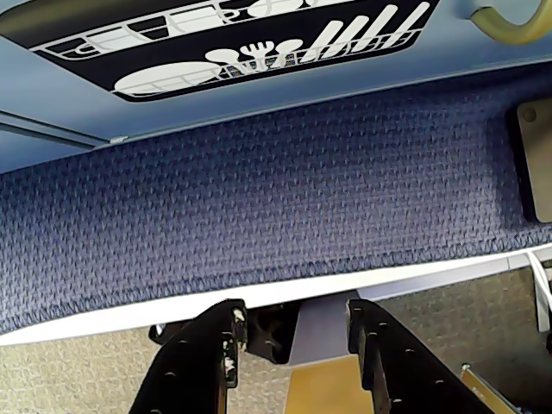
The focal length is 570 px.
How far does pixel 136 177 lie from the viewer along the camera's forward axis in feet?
1.09

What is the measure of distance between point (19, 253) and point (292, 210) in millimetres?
170

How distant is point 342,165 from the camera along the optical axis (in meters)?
0.33

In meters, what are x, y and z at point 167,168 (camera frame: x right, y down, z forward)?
(-0.075, -0.021, 0.330)

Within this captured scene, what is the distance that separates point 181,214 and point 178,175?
23 millimetres

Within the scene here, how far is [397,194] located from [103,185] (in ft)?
0.57

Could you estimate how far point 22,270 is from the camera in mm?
339

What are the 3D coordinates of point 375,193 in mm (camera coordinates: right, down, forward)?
(47, -6, 337)

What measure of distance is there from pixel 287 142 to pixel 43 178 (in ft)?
0.49

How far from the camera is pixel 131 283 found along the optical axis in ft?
1.11

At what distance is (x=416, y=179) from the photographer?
336 millimetres

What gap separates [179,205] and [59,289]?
0.09 meters

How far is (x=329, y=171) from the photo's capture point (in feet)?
1.10

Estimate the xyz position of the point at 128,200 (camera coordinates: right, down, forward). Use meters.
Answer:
(-0.100, -0.002, 0.333)

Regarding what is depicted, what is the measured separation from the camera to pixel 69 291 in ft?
1.11

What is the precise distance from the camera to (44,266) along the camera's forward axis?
338mm

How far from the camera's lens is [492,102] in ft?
1.09
